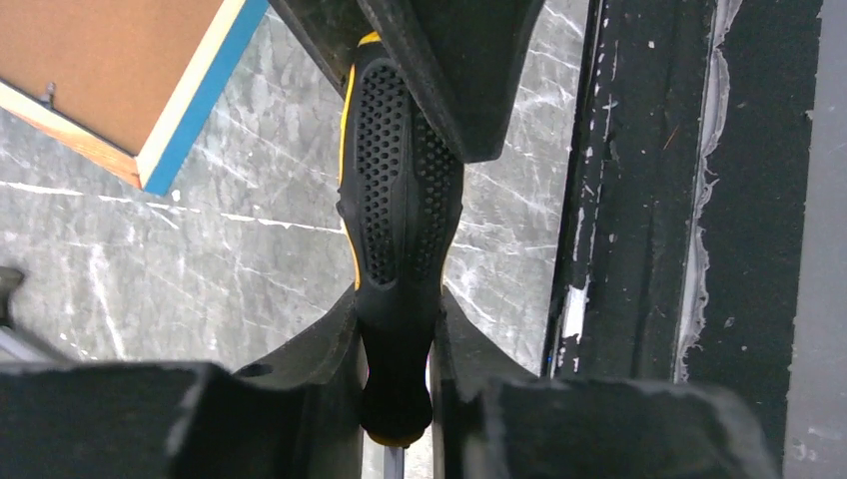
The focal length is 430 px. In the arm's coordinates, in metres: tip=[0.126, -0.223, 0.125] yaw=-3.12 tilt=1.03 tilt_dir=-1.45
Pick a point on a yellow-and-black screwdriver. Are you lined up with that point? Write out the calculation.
Yellow-and-black screwdriver: at (401, 175)
Where the gripper would land if lowered straight down: (442, 295)
Error right in the picture ≈ 0.011 m (measured parallel to the ground, though from here the point appears left of the landing spot)
Error up in the picture ≈ 0.024 m
Picture right, in the arm's axes = (cos(yaw), sin(yaw)) = (cos(-3.12), sin(-3.12)) = (-1.000, -0.022)
Picture up, in the arm's axes = (-sin(yaw), cos(yaw)) = (0.022, -1.000)
Move = error right × picture right + error up × picture up = 0.011 × (-1.000, -0.022) + 0.024 × (0.022, -1.000) = (-0.010, -0.024) m
Target = tip + move = (0.126, -0.223) + (-0.010, -0.024) = (0.116, -0.247) m
Length of the move = √((-0.010)² + (-0.024)²) = 0.026 m
Lined up (within 0.02 m)? 0.026 ≥ 0.02, so no
